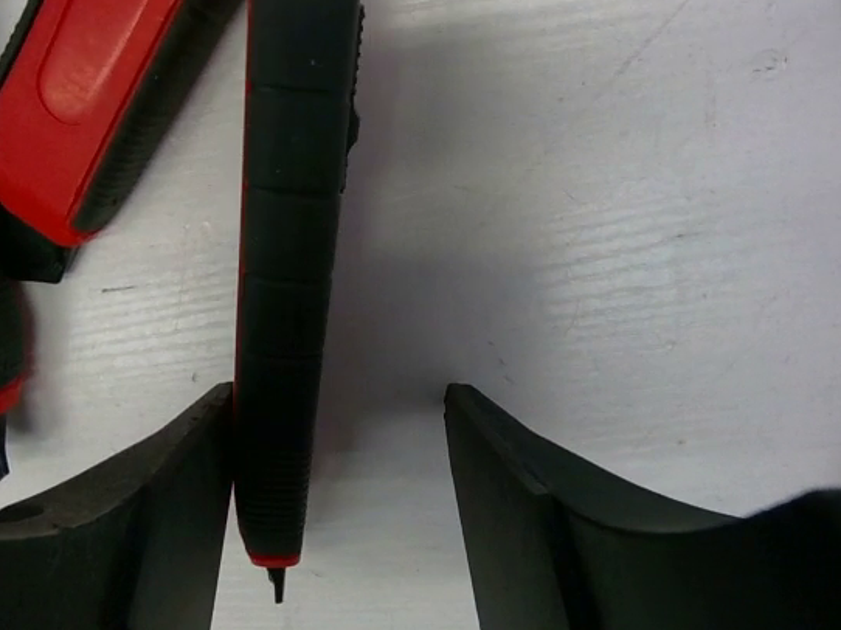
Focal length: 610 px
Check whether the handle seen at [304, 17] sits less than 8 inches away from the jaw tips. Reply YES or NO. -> YES.
